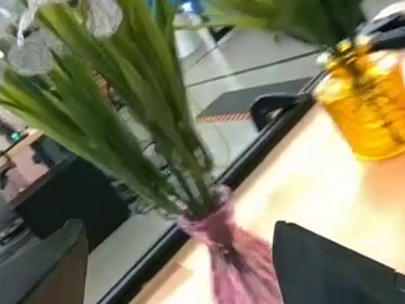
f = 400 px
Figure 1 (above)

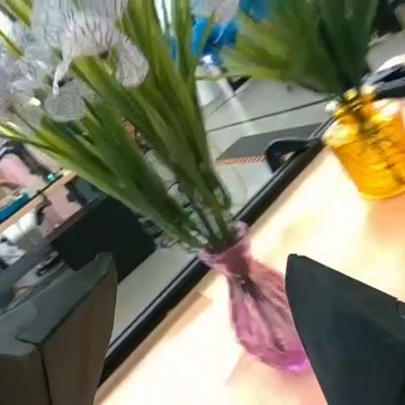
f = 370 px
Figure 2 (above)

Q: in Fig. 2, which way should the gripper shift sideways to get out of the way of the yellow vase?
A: left
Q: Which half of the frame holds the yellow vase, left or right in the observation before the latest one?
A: right
